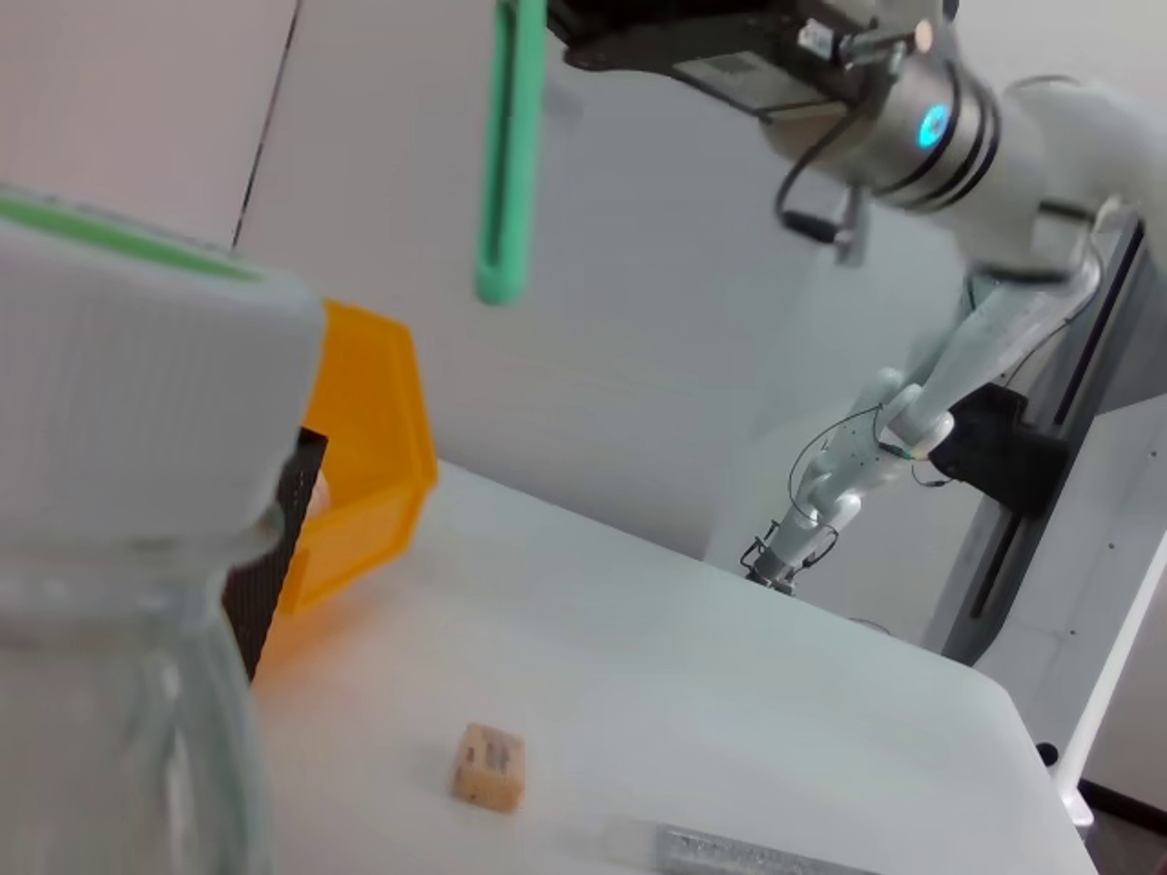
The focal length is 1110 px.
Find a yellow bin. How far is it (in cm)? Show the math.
Location: (367, 409)
Edges: (352, 581), (389, 319)
Size in pixels = √((389 - 352)² + (581 - 319)²) = 265 px
Actual size ≈ 11.8 cm
Depth = focal length · actual size / size in pixels = 1110 · 11.8 / 265 = 49.4 cm
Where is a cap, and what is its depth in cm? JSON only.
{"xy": [159, 356], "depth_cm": 6.9}
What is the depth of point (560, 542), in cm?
68.6
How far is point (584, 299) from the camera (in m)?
0.786
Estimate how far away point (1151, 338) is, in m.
1.788
